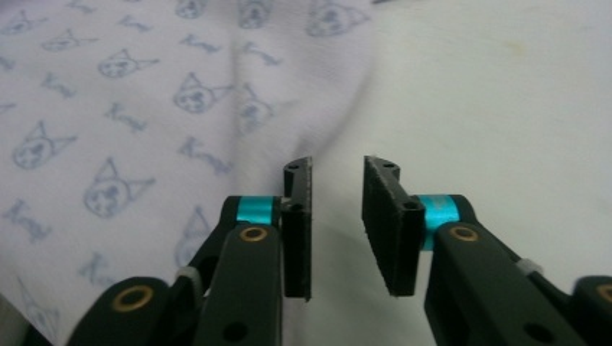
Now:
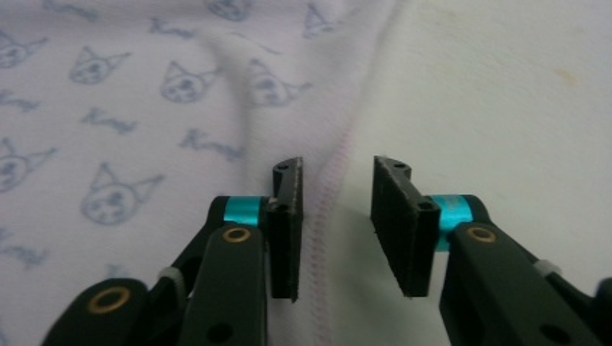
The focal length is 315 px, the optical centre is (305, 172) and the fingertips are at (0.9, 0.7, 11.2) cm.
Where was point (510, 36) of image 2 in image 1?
[469, 15]
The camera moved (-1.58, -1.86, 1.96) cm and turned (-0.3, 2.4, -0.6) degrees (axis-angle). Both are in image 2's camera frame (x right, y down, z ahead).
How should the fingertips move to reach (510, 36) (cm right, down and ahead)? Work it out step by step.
In image 1: (469, 15)
Lens distortion: small
With the camera's turn undone = (469, 15) rotated by (0.3, -2.4, 0.6) degrees = (455, 18)
Shift in x = 455 - 510 = -55 px
Pixels from centre = 455 - 305 = 150 px
Depth = (focal length × move right - pixels from centre × move ahead) / shift = (315 × (-1.58) - 150 × 1.96) / (-55) = (-497.7 - 294) / (-55) = -791.7 / (-55) = 14.4 cm
Right of the camera ≈ 9.5 cm
Down from the camera ≈ -6.3 cm
From the fingertips = (right, down, depth) - fingertips = (9.5, -6.3, 14.4) - (0.9, 0.7, 11.2) = (8.6, -7.0, 3.2) cm
Between the fingers? no
